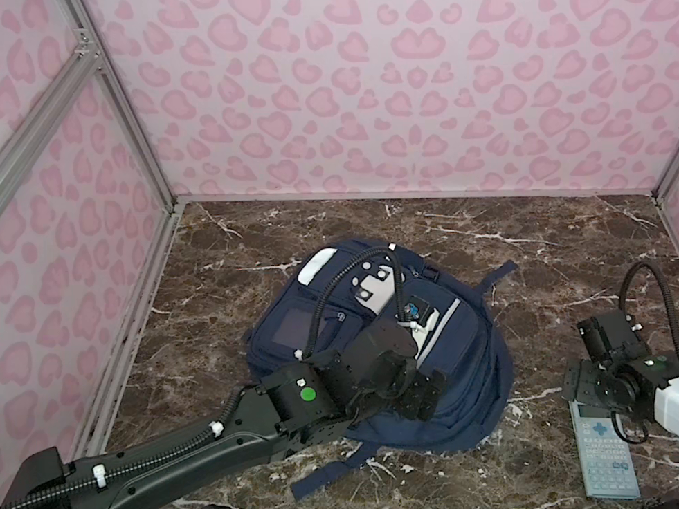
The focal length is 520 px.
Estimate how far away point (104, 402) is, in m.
0.957
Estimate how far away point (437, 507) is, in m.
0.804
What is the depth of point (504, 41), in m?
0.984
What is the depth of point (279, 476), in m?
0.836
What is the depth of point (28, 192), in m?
0.837
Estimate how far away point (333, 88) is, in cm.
105.5
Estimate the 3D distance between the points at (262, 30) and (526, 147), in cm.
61.4
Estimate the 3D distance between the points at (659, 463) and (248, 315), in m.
0.771
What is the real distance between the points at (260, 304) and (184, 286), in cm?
17.2
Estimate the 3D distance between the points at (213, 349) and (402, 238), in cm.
45.5
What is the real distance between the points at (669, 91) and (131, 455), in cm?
112.1
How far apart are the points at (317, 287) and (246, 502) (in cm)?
36.9
